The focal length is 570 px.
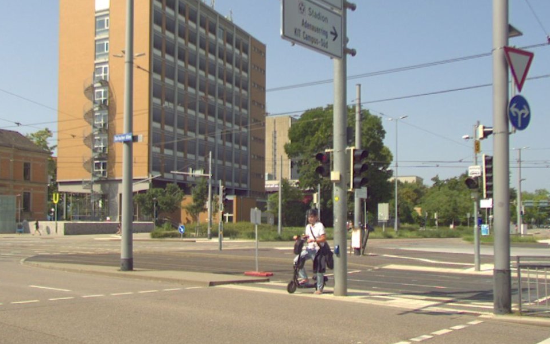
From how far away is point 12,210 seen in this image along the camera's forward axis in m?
62.1

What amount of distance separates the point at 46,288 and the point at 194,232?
63.9 metres

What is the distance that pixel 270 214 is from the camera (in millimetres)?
76642

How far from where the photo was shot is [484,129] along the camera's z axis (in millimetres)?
19426

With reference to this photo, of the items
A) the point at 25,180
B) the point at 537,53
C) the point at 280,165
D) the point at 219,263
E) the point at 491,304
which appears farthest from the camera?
the point at 25,180

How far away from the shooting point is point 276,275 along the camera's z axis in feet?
57.0

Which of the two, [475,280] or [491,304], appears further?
[475,280]

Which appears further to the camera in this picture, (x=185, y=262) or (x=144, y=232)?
(x=144, y=232)

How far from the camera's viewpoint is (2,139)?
74207 millimetres

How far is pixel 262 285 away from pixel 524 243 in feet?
118

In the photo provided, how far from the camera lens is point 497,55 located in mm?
10197

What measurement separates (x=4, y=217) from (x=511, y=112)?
61969mm

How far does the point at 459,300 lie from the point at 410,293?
131cm

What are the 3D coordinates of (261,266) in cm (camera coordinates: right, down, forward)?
(-52, 334, 2071)

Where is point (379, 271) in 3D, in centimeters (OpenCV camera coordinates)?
(343, 323, 1952)

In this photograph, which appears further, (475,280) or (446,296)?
(475,280)

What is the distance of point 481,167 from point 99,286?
1303cm

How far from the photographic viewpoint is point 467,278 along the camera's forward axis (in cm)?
1737

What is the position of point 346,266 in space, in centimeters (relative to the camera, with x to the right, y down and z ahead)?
(142, 189, 1187)

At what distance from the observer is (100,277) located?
1499cm

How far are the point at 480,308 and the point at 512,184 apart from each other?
2.18 m

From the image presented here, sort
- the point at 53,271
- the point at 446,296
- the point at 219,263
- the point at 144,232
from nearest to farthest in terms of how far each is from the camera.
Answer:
the point at 446,296, the point at 53,271, the point at 219,263, the point at 144,232

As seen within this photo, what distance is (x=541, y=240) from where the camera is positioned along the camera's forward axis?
54210 millimetres
